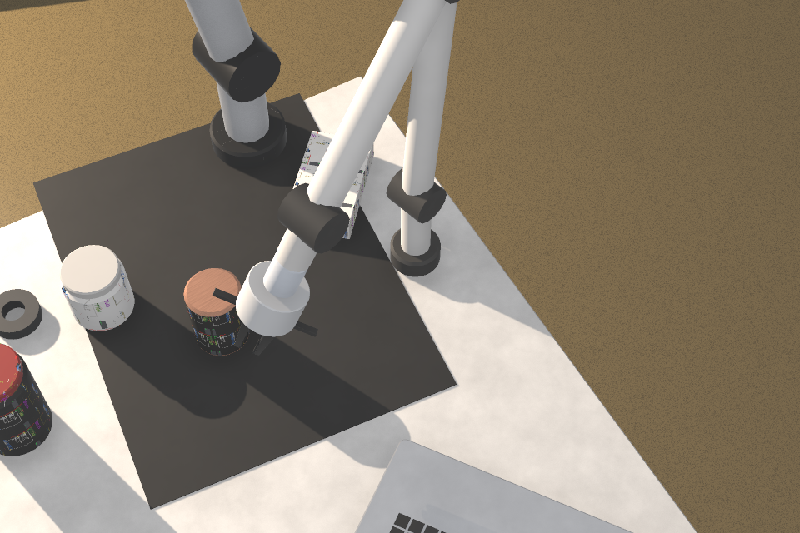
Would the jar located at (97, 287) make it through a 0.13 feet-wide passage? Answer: No.
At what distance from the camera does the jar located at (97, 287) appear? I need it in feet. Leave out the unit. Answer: 5
